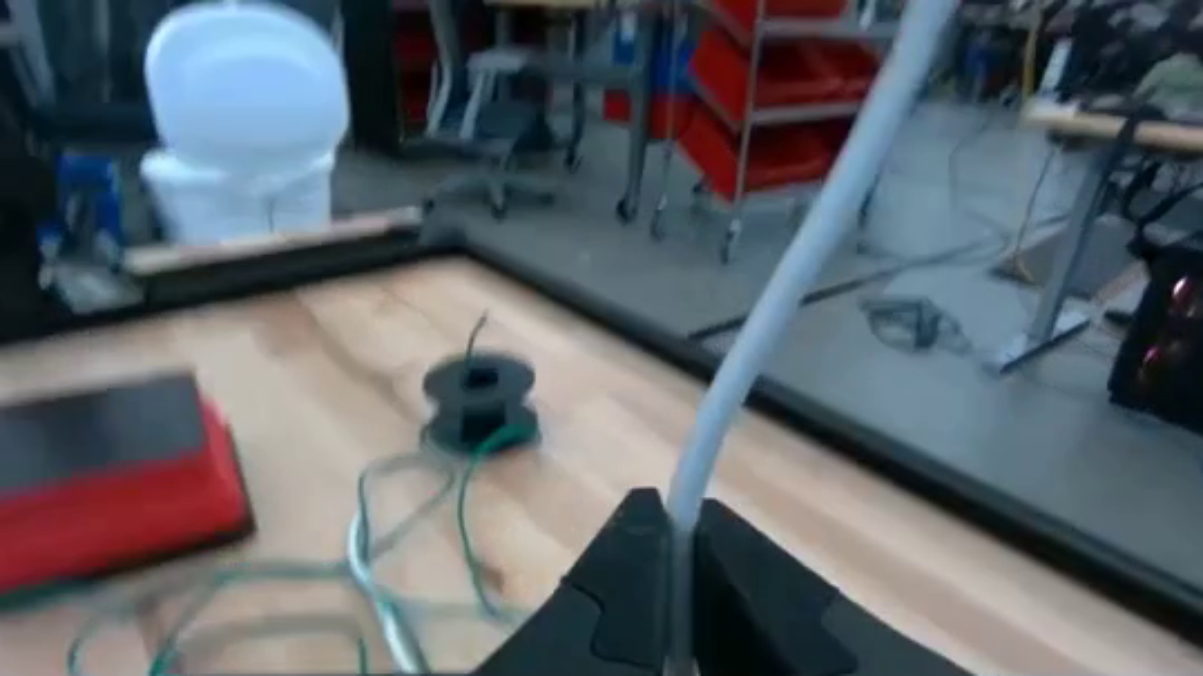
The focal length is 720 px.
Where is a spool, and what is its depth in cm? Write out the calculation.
Pixel: (480, 384)
Opposite edges: (478, 356), (483, 443)
Apparent span = sqrt((483 - 478)^2 + (443 - 356)^2) = 87 px
Real span ≈ 5.5 cm
Depth = focal length * real span / apparent span = 720 * 5.5 / 87 = 45.5 cm
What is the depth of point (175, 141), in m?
1.621
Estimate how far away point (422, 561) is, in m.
0.349
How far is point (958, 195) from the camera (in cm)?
425.6
